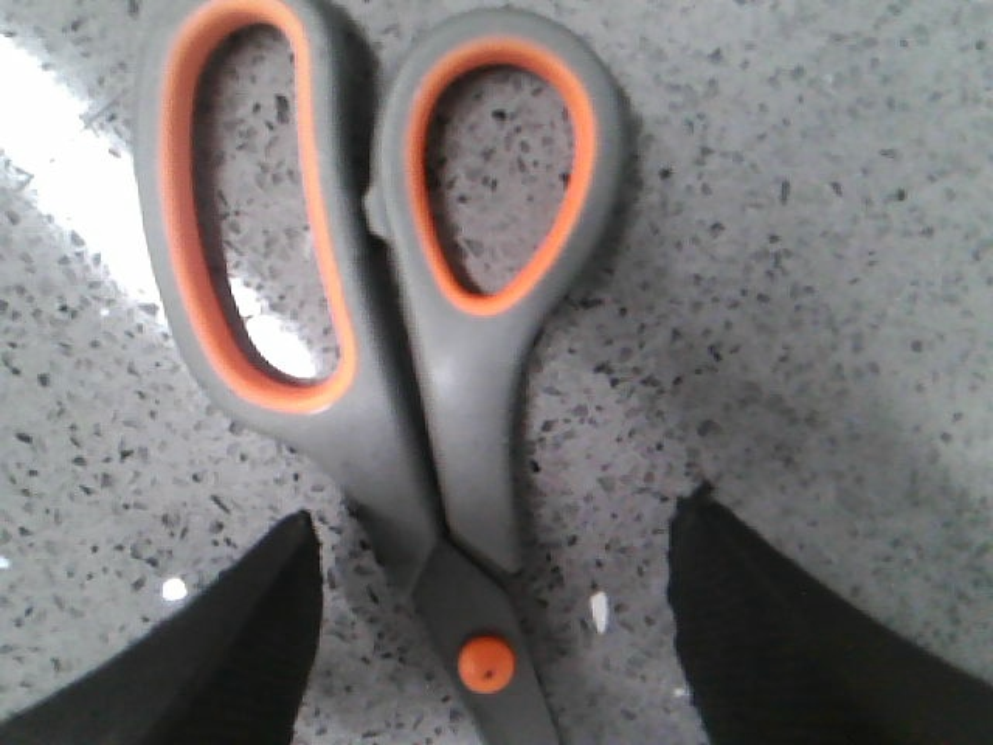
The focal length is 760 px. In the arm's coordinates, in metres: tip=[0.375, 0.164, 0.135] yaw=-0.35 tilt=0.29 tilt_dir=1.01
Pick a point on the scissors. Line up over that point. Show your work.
Scissors: pixel (411, 443)
Where the gripper would land: (501, 538)
Gap right in the image ≈ -0.015 m
Gap up in the image ≈ 0.017 m
Image right, in the arm's axes = (cos(yaw), sin(yaw)) = (cos(-0.35), sin(-0.35)) = (0.939, -0.343)
Image up, in the arm's axes = (-sin(yaw), cos(yaw)) = (0.343, 0.939)
Move = gap right * image right + gap up * image up = -0.015 * (0.939, -0.343) + 0.017 * (0.343, 0.939) = (-0.008, 0.021) m
New position = tip + move = (0.375, 0.164) + (-0.008, 0.021) = (0.367, 0.185) m
Length of the move = sqrt((-0.008)^2 + 0.021^2) = 0.022 m
Lined up to begin with (within 0.02 m)? 0.022 >= 0.02, so no
